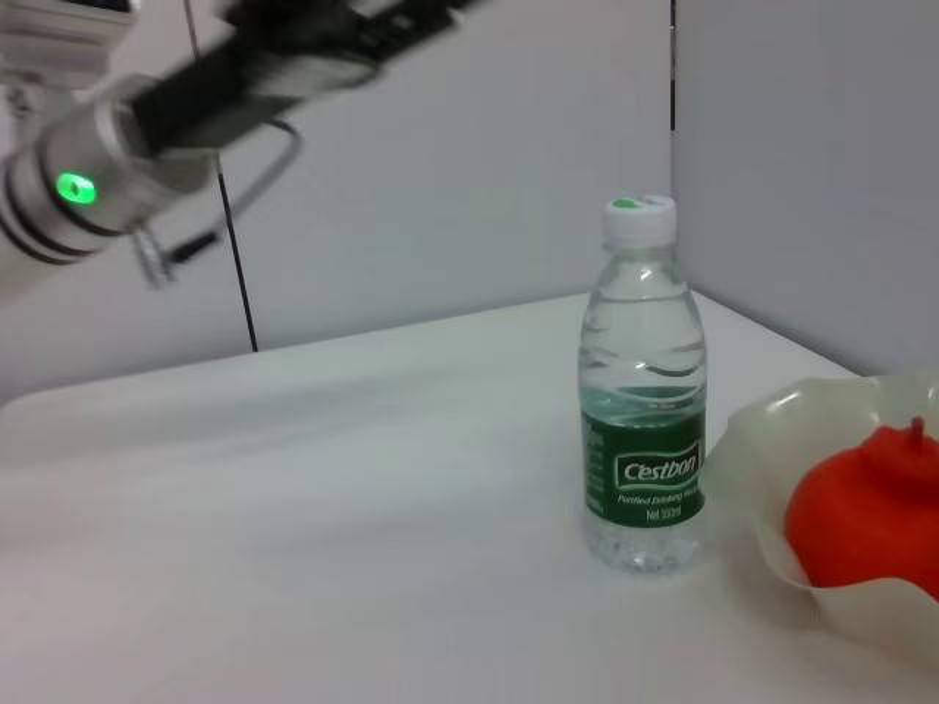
**Question:** Quick question, how long is the bottle near (643,352)?
**Answer:** 18.0 cm.

**Question:** Let's figure out how wide the bottle near (643,352) is.
**Answer:** 5.6 cm.

